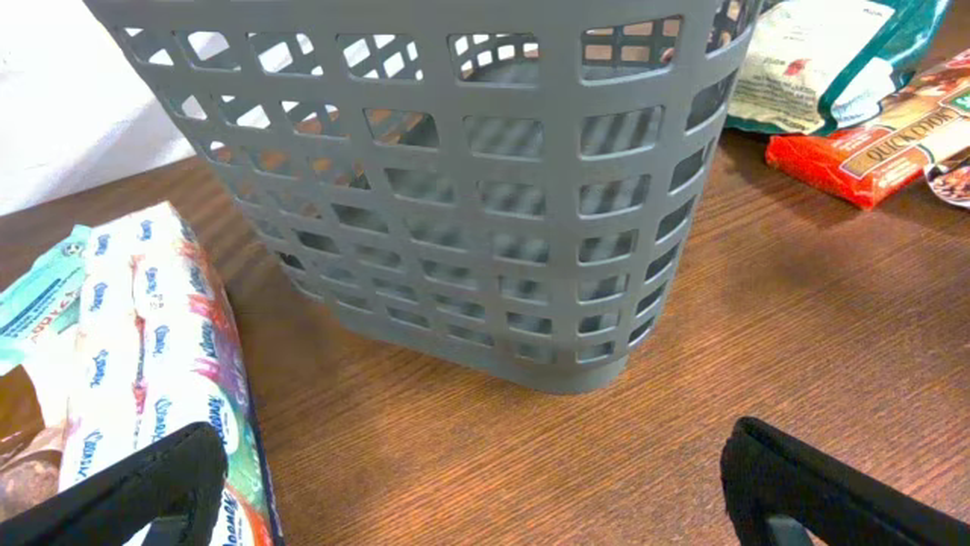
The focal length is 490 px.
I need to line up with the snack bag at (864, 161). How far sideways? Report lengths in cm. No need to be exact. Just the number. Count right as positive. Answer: +26
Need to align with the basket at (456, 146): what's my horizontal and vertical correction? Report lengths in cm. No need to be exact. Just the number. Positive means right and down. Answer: -1, -4
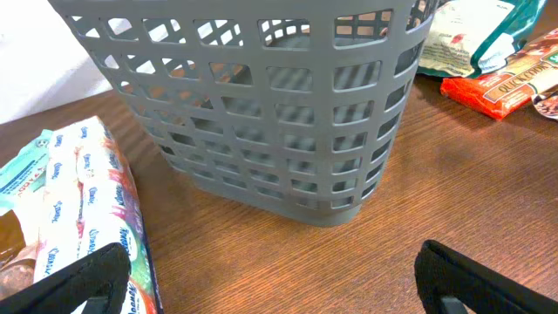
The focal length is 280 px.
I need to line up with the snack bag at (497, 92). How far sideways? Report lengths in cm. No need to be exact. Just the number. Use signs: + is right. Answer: +26
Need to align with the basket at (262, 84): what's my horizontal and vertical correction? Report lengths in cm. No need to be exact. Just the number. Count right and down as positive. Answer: -1, -4
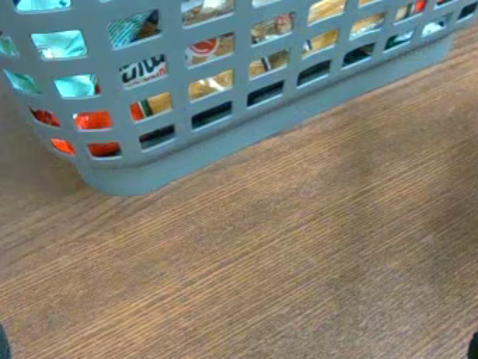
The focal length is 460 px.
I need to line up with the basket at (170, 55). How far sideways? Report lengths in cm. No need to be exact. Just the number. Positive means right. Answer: -4
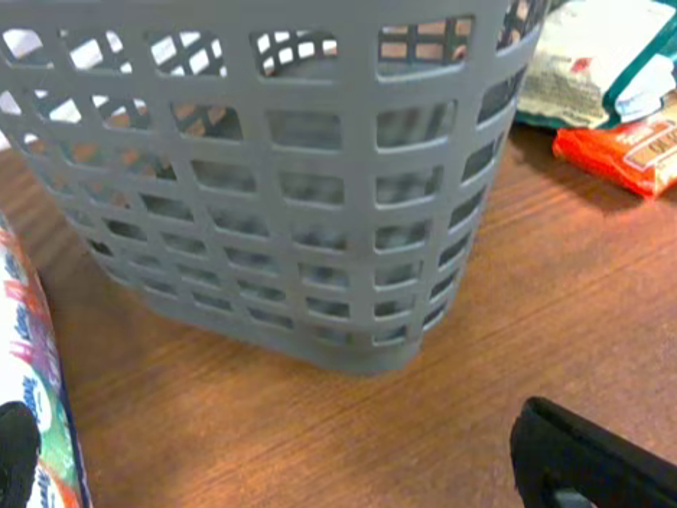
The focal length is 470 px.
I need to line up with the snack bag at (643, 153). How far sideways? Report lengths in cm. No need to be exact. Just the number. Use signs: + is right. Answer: +26
